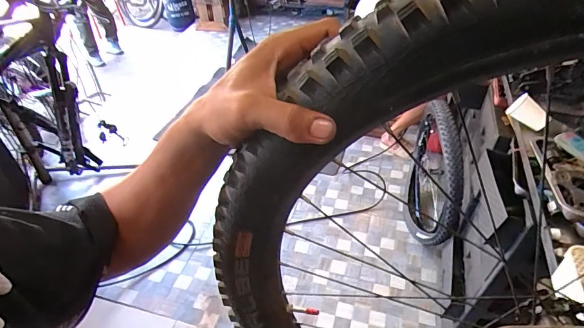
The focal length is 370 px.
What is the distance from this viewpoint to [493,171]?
3.871 ft

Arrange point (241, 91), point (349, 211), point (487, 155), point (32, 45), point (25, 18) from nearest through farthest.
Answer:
point (241, 91) < point (487, 155) < point (25, 18) < point (32, 45) < point (349, 211)

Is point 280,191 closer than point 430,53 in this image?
No

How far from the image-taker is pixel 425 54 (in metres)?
0.212

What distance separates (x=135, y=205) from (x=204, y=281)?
4.537 ft

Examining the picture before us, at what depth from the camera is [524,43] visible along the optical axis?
202 mm

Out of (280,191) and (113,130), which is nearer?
(280,191)

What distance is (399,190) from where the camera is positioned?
81.59 inches

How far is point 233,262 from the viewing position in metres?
0.388

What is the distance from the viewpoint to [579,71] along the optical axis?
3.633ft

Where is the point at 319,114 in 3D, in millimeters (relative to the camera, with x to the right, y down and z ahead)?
(19, -33, 254)

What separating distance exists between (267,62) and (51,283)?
260 millimetres

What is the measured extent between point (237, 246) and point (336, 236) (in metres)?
1.477

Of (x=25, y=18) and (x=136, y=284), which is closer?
(x=25, y=18)

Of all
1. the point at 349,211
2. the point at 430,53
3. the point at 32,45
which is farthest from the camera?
the point at 349,211

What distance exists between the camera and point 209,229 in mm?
1871

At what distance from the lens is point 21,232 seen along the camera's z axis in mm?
309

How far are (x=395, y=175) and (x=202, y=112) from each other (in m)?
1.943

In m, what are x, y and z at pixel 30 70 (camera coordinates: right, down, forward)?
(-1.591, -0.570, 2.282)

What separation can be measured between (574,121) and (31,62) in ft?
8.797

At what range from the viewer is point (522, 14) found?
18.8cm

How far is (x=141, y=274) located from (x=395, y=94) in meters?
1.706

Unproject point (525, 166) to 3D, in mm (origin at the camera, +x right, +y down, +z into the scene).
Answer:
(595, 7, 954)
